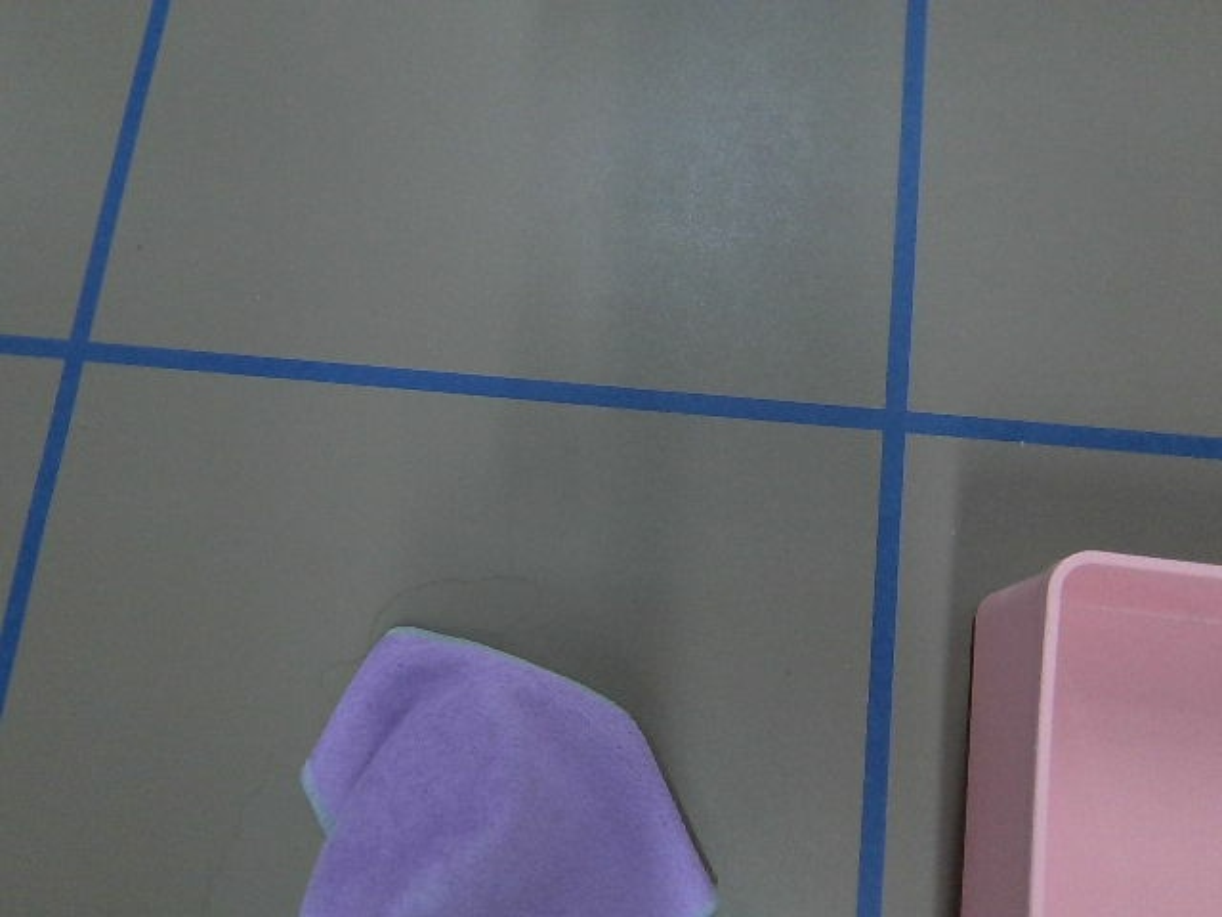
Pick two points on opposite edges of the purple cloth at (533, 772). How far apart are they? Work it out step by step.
True span: about 15.4 cm
Opposite edges: (304, 772), (659, 772)
Apparent span = 659 - 304 = 355 px
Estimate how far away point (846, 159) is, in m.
0.427
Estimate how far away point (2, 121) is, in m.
0.466
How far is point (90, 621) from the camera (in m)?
0.411
